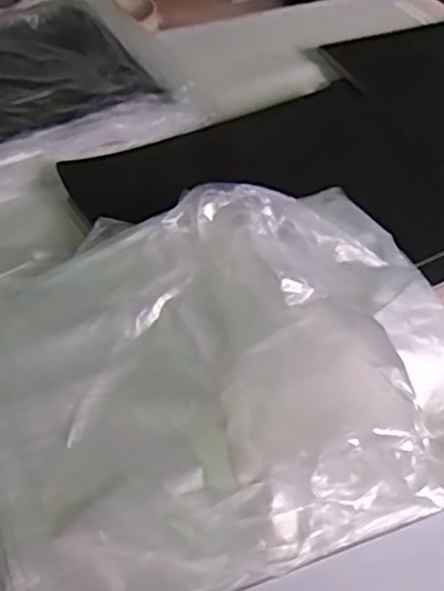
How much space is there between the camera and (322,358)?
2.361 feet

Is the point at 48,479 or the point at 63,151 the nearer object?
the point at 48,479

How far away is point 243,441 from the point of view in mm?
715

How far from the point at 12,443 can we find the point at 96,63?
72.5cm

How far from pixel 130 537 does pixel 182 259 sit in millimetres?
337

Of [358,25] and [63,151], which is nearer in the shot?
[63,151]

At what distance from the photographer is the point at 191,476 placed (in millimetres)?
701

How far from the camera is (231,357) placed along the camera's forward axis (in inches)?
29.84

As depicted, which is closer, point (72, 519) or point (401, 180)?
point (72, 519)

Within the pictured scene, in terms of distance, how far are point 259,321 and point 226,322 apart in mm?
40

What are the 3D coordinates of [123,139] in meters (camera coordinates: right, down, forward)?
(-0.145, -0.228, 1.050)

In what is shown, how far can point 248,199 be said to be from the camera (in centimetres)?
86.1

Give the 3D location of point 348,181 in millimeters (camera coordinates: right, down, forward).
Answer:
(236, -210, 1335)

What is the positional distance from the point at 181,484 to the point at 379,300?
0.340 m

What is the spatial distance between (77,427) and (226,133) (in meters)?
0.585

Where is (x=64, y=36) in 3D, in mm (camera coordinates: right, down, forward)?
(-256, -418, 1178)

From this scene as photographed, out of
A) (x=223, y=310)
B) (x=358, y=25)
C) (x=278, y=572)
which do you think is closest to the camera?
(x=278, y=572)

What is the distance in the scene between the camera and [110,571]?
2.050ft

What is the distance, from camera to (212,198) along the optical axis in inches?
33.09

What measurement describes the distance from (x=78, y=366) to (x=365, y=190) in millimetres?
807

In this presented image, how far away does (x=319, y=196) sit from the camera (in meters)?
0.994

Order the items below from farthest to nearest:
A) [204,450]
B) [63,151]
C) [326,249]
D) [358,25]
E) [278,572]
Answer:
1. [358,25]
2. [63,151]
3. [326,249]
4. [204,450]
5. [278,572]

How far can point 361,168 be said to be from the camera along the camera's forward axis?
134.7cm
